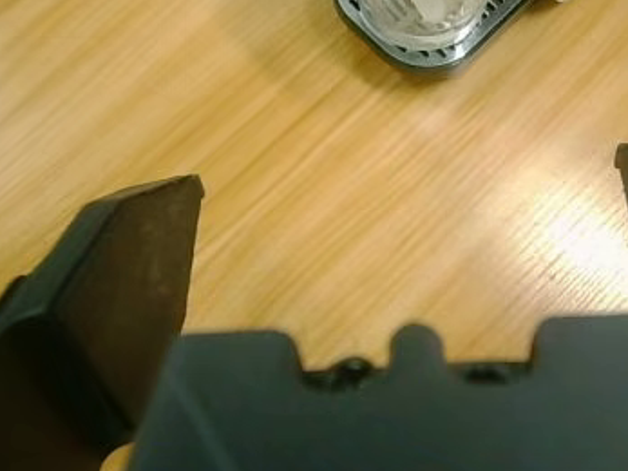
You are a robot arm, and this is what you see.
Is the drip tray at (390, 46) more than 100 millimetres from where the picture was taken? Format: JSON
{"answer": true}
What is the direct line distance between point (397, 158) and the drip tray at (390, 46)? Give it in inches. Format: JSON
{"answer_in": 2.2}
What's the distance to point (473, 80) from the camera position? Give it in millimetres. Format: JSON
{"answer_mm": 275}
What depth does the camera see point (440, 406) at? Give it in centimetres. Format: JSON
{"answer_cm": 5.1}
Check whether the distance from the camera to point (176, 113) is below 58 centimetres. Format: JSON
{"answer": true}
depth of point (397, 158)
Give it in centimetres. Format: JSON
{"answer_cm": 27.2}
